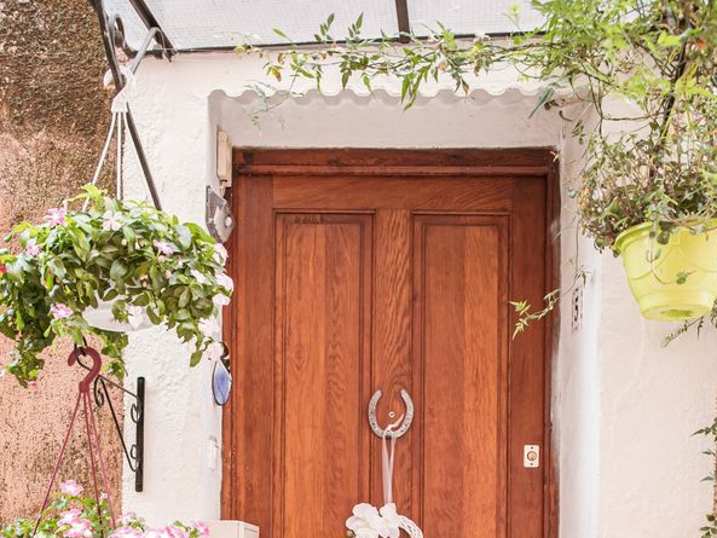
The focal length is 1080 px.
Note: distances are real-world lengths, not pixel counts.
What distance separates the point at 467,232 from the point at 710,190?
4.37 ft

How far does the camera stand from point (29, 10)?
344 centimetres

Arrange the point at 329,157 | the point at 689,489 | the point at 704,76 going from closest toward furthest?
the point at 704,76, the point at 689,489, the point at 329,157

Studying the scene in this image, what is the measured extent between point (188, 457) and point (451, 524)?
3.02 feet

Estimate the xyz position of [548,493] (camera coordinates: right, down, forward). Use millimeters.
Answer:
(613, 727, 3482)

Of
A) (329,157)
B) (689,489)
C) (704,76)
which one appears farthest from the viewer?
(329,157)

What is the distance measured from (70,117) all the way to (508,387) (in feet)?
5.41

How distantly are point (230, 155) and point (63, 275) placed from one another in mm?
1311

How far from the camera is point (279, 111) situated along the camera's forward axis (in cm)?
345

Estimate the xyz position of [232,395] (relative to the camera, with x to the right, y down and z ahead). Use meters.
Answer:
(-0.42, 0.42, 3.55)

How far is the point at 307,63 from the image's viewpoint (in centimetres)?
290

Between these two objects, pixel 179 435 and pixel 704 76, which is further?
pixel 179 435

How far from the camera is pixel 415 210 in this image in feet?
11.8

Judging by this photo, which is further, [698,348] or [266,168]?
[266,168]

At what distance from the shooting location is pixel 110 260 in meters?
2.34

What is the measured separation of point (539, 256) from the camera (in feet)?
11.6

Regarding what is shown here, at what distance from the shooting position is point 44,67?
341cm

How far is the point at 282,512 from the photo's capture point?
3520 mm

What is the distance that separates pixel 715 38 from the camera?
212 centimetres

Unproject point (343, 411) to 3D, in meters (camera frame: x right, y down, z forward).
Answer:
(-0.05, 0.47, 3.54)

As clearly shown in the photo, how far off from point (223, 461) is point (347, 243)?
823 millimetres

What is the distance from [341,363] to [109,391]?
767mm

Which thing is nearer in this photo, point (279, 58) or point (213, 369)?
point (279, 58)
